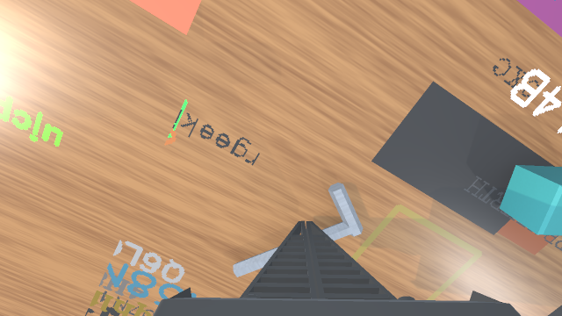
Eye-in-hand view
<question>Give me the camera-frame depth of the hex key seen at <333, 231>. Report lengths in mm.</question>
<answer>About 125 mm from the camera.</answer>
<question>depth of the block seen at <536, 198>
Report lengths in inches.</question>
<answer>The depth is 4.2 in.</answer>
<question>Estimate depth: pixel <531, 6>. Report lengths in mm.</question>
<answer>I'd say 96 mm.</answer>
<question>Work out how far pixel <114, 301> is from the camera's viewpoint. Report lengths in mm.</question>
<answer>It's 149 mm away.</answer>
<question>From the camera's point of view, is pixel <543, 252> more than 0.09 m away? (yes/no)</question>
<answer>yes</answer>
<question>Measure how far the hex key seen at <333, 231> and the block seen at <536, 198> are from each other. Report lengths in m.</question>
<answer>About 0.082 m, straight-line.</answer>
